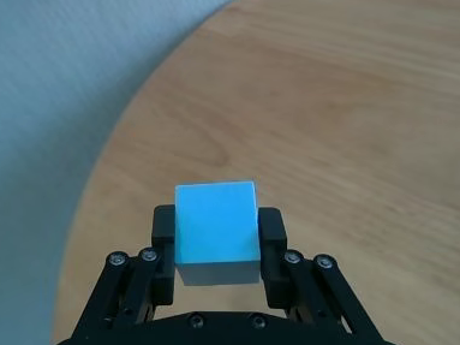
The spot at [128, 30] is 3cm above the table.
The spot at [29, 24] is 8cm above the table.
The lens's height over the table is 28cm.
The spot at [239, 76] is 0cm above the table.
